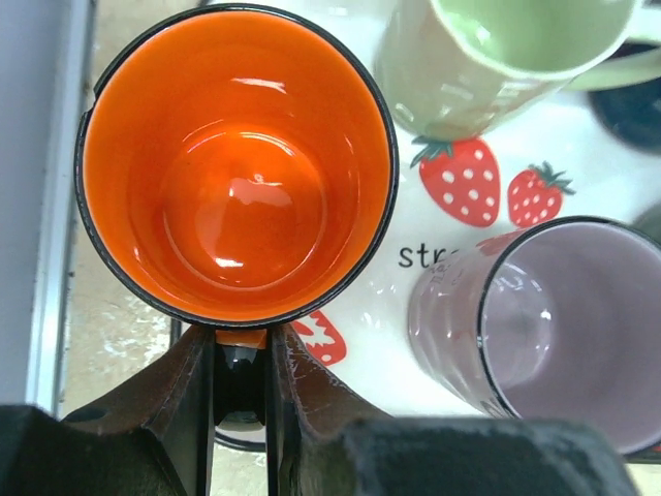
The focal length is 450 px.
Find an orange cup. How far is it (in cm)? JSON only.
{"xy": [238, 152], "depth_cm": 14.9}
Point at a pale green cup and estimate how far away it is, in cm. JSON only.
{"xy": [478, 56], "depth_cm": 16.9}
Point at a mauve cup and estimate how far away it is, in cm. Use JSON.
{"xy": [555, 314], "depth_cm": 23.9}
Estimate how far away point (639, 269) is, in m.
0.174
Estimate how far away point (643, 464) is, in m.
0.245
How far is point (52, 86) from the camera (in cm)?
27.6
